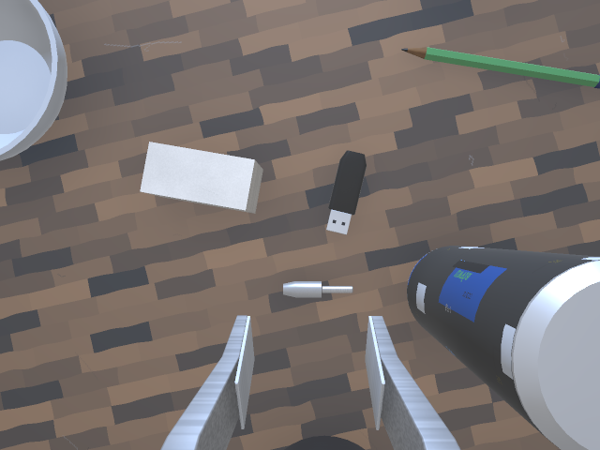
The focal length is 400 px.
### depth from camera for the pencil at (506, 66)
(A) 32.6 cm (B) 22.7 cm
(B)

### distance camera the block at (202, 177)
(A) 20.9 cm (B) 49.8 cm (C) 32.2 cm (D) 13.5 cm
(A)

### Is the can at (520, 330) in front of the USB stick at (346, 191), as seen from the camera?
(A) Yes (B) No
(A)

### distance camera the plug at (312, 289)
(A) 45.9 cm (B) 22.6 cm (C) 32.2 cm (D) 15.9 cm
(B)

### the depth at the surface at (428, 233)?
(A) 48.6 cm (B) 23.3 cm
(B)

